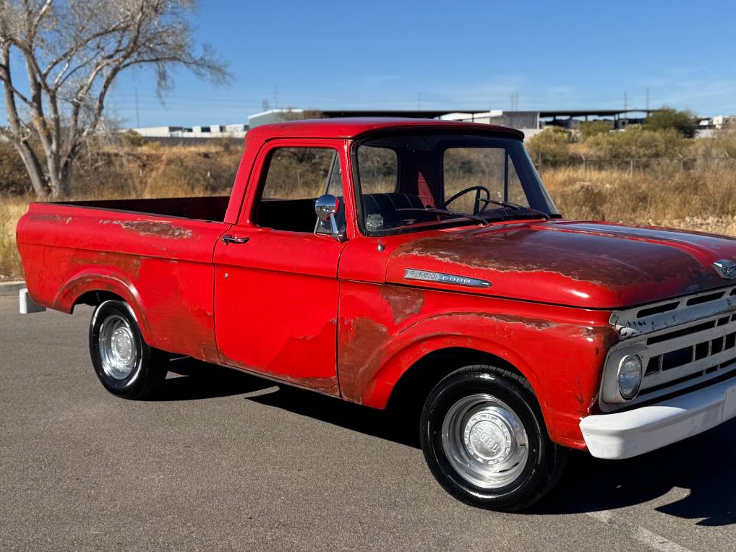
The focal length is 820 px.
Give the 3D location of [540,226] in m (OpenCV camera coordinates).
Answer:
(0.96, -0.28, 4.58)

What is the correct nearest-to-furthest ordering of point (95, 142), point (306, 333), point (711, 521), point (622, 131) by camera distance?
1. point (711, 521)
2. point (306, 333)
3. point (95, 142)
4. point (622, 131)

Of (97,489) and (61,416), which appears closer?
(97,489)

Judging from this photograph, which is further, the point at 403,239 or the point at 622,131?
the point at 622,131

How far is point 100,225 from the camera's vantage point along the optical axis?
223 inches

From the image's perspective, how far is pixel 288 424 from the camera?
525 cm

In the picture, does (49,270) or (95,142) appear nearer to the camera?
(49,270)

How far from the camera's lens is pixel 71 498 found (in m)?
4.11

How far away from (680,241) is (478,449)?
1450 millimetres

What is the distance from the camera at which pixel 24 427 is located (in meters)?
5.26

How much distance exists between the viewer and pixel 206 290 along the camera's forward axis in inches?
194

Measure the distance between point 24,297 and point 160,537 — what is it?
348 centimetres

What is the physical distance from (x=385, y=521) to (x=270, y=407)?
202cm

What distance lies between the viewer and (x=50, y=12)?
92.9 feet

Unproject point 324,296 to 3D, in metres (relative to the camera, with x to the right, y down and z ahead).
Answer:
(-0.23, 0.11, 4.33)

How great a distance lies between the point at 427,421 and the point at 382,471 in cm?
58

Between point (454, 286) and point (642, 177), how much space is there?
1709 cm

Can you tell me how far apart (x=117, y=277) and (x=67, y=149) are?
2699 centimetres

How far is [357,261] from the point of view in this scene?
165 inches

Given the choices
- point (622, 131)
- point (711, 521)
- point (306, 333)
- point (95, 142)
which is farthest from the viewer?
point (622, 131)

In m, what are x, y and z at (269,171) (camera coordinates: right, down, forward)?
(-0.59, -0.63, 4.98)

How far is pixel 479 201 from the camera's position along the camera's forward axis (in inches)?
192

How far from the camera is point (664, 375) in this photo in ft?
11.9
